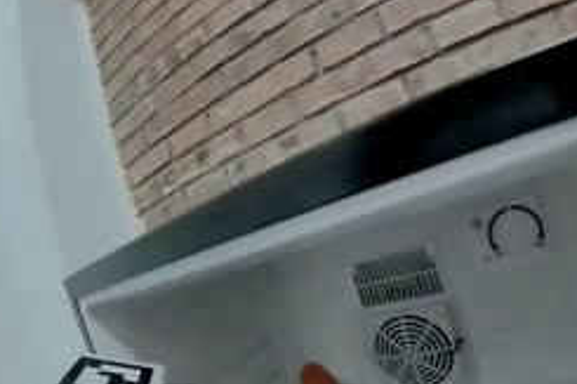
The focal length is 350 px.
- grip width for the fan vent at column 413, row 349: 8 cm
